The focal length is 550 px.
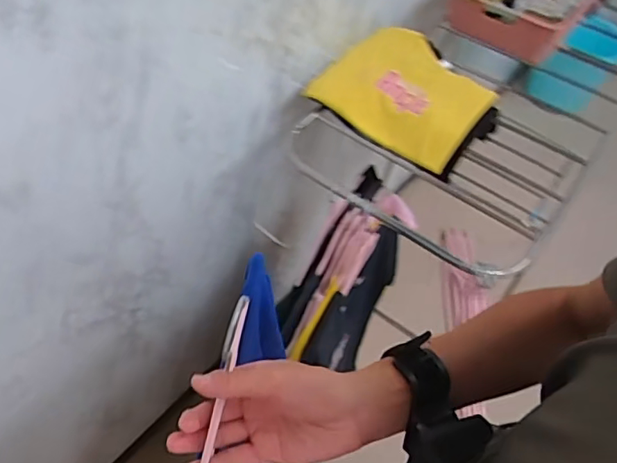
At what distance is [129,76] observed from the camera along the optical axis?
726 millimetres

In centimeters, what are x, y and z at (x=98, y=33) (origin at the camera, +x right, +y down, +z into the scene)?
(-24.8, -23.3, 64.5)

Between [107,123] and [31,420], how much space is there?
0.572 meters

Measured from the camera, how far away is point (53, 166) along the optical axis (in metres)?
0.730

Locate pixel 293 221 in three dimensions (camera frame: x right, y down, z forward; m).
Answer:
(-0.040, -0.026, 1.438)

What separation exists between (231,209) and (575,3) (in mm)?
857

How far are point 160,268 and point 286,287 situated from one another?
578 millimetres

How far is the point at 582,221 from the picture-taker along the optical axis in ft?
3.120

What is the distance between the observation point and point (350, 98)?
101.4cm

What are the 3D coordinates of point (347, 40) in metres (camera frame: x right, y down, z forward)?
(0.081, -0.398, 1.145)

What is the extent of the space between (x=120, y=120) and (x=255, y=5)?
0.981 feet

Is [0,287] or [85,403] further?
[85,403]

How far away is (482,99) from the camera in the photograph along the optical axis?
1037 millimetres

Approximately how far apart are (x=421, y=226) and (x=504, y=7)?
49.9cm

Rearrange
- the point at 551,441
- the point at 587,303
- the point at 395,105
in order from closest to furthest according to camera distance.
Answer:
the point at 551,441
the point at 587,303
the point at 395,105

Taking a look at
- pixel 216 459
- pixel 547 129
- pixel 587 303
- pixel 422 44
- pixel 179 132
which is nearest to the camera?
pixel 216 459

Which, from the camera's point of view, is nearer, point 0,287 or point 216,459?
point 216,459

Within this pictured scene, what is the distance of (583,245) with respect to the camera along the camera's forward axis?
3.163ft

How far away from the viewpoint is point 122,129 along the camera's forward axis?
779 mm

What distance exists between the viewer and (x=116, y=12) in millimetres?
668

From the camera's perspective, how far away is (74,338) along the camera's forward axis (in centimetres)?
94.7

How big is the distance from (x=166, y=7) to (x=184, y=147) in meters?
0.228

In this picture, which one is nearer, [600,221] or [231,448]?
[231,448]
